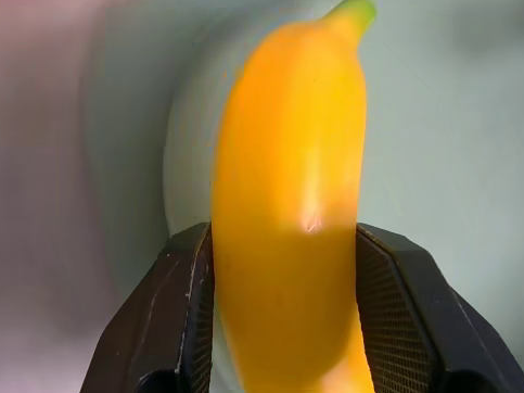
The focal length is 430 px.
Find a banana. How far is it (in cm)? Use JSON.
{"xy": [291, 141], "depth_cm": 8.8}
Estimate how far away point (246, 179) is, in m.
0.090
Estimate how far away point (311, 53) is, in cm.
9.5
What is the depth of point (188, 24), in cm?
13.6
